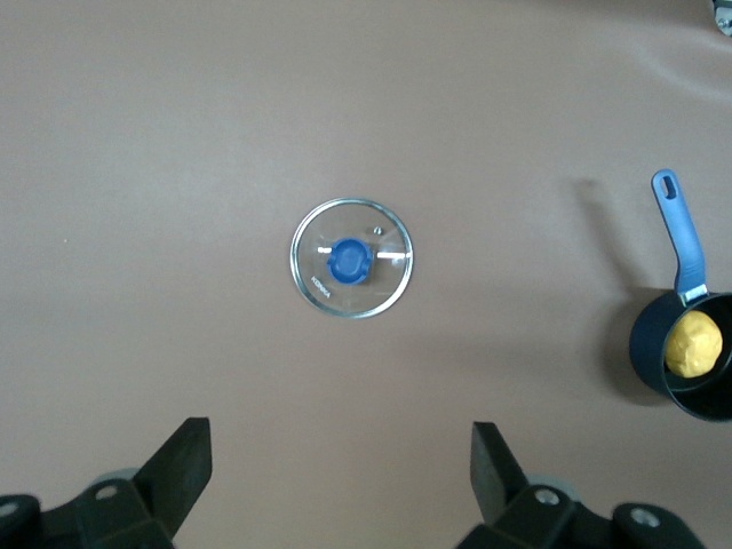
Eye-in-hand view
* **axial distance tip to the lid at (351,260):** 42 centimetres
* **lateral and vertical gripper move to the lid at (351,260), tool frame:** 1 centimetre to the left, 5 centimetres up
